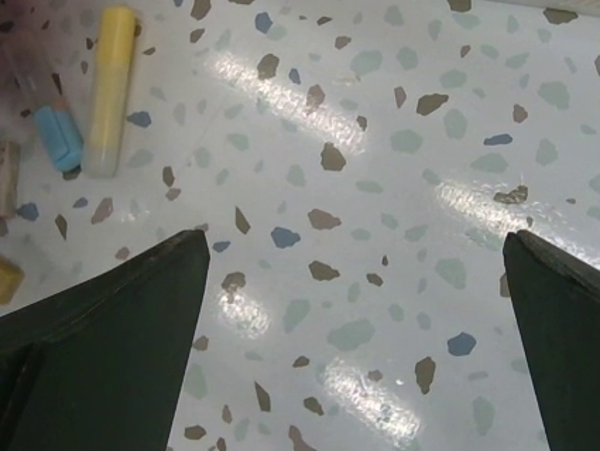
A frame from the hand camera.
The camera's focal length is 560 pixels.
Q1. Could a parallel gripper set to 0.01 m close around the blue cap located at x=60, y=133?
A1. No.

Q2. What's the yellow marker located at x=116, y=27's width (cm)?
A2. That'd be about 2.2 cm.

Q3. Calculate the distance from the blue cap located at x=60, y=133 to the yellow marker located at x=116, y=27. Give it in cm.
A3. I get 8.1 cm.

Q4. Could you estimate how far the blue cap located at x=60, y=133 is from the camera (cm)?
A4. The camera is 37.3 cm from the blue cap located at x=60, y=133.

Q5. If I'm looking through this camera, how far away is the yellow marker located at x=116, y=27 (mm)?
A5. The depth is 377 mm.

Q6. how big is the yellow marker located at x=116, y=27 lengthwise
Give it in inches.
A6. Roughly 4.6 in.

